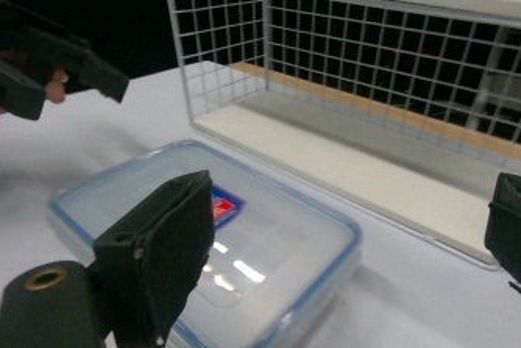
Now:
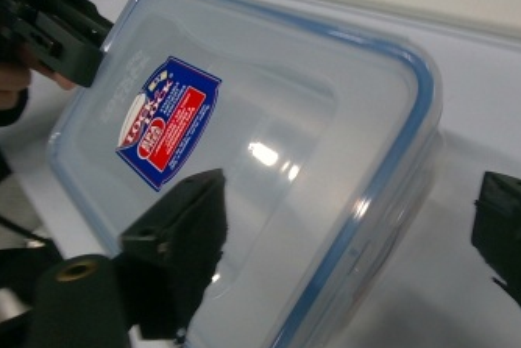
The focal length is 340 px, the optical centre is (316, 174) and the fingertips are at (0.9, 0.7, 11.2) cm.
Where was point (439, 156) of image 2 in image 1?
[347, 285]
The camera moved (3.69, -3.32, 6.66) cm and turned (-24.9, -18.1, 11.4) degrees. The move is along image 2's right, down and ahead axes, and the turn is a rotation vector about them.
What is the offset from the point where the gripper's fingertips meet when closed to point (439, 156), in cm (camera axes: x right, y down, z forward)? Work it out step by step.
Same point in image 1: (347, 285)
Lens distortion: small
Without the rotation = (347, 285) rotated by (24.9, 18.1, -11.4) degrees = (468, 116)
Parallax in y = 116 - 156 = -40 px
Pixels from centre = 116 - 174 = -58 px
Depth = (focal length * move down - pixels from centre * move ahead) / parallax = (340 * (-3.32) - (-58) * 6.66) / (-40) = (-1128.8 - (-386.28)) / (-40) = -742.52 / (-40) = 18.6 cm
Right of the camera = (x - centre x) * depth / focal length = (439 - 316) * 18.6 / 340 = 6.7 cm
Down from the camera = (y - centre y) * depth / focal length = (156 - 174) * 18.6 / 340 = -1.0 cm
From the fingertips = (right, down, depth) - fingertips = (6.7, -1.0, 18.6) - (0.9, 0.7, 11.2) = (5.8, -1.7, 7.4) cm
Between the fingers? no
